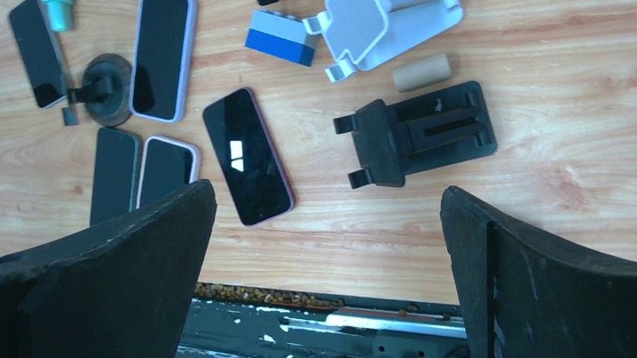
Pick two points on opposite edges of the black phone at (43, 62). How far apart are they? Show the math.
Actual size: about 14.6 cm
Edge pixels: (23, 2), (56, 101)
Size in the image = sqrt((56 - 23)^2 + (101 - 2)^2) = 104 px
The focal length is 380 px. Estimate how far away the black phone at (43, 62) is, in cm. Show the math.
Distance from the camera = focal length * actual size / size in the image = 380 * 14.6 / 104 = 53.3 cm
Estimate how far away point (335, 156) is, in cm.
39.7
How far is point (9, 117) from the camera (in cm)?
56.0
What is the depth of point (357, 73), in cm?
38.4
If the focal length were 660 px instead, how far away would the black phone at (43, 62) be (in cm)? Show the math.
Distance from the camera = focal length * actual size / size in the image = 660 * 14.6 / 104 = 92.7 cm
